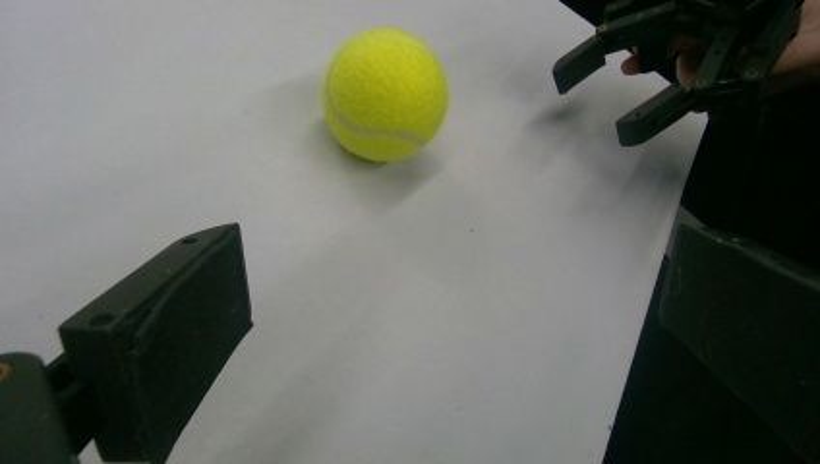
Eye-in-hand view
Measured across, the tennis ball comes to 6.1 cm.
